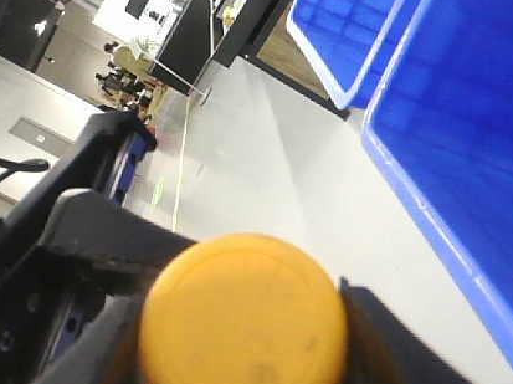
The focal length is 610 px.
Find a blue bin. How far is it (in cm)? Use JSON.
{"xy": [497, 133], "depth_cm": 45.7}
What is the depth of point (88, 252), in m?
0.17
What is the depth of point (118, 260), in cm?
16.8
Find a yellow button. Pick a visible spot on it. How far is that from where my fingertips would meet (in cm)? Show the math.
Where the fingertips would meet: pixel (242, 336), depth ≈ 11.7 cm
Yellow button: pixel (242, 327), depth ≈ 10.2 cm
Ahead = object depth - fingertip depth = 10.2 - 11.7 = -1.5 cm
Right of the fingertips ≈ 0.0 cm
Down from the fingertips ≈ -0.6 cm
Total distance = √(ahead² + right² + down²) = √((-1.5)² + 0.0² + (-0.6)²) = 1.6 cm
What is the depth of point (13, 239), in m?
0.17
